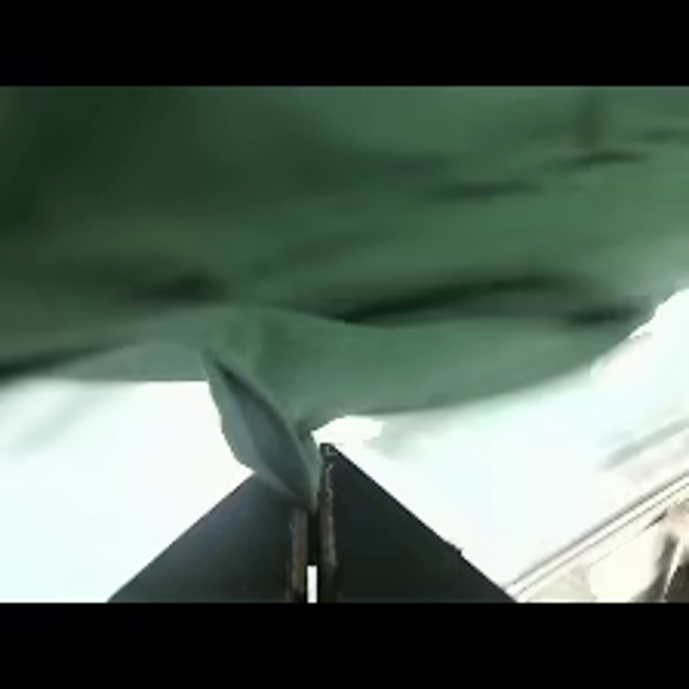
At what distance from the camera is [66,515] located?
0.869ft

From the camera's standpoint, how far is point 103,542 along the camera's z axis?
0.913ft

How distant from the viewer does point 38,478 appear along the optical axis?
0.829ft

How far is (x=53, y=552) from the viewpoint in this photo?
266 mm

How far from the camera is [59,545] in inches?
10.52

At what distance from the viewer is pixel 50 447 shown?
25.1 cm
